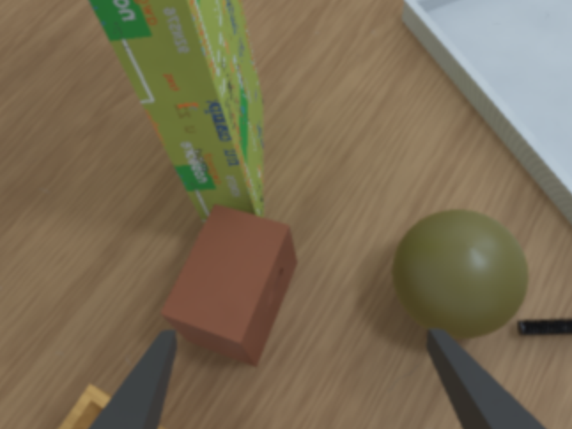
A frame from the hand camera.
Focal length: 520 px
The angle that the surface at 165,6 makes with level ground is 90 deg.
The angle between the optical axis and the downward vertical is 30 deg.
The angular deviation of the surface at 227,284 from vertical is 90 deg.
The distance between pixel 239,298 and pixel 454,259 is 9.4 centimeters.
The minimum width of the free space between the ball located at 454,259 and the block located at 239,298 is 5.1 centimeters.
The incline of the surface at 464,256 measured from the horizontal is 10 deg.
